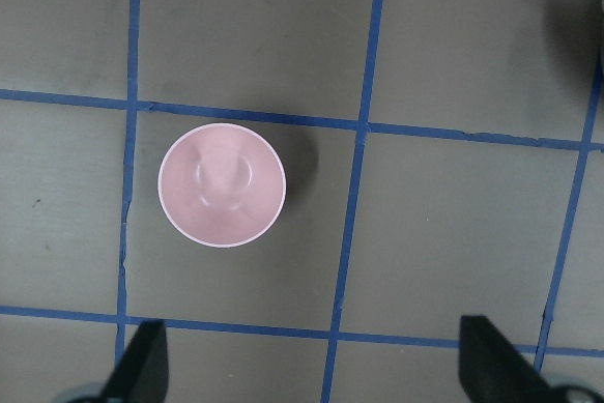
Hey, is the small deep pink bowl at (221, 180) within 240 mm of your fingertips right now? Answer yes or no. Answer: No.
